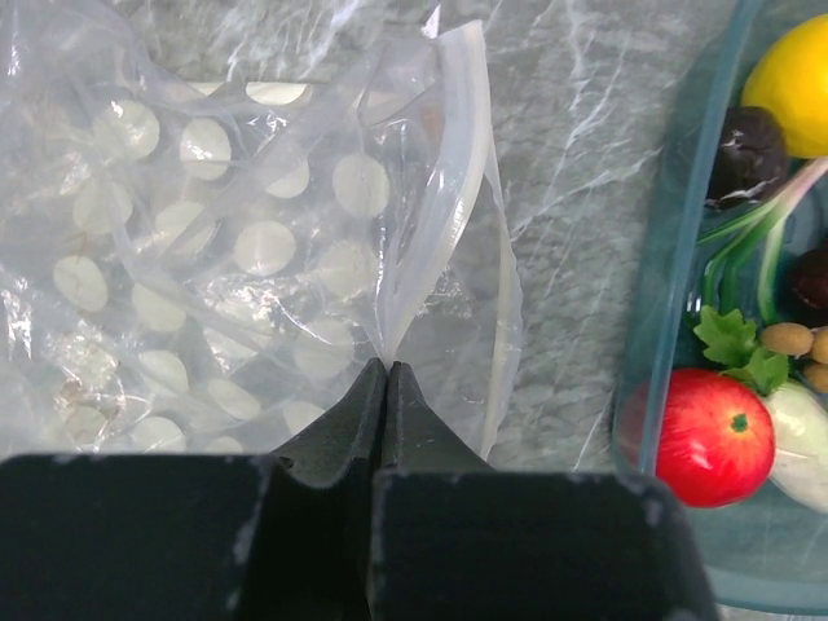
### If a grasp were aimed at the exact centre of this view, on which side of the gripper would the teal tray at (763, 544) be, left or right?
right

### If a plan requires the red apple at (717, 445) to be left of the gripper in the camera view, is that requirement met?
no

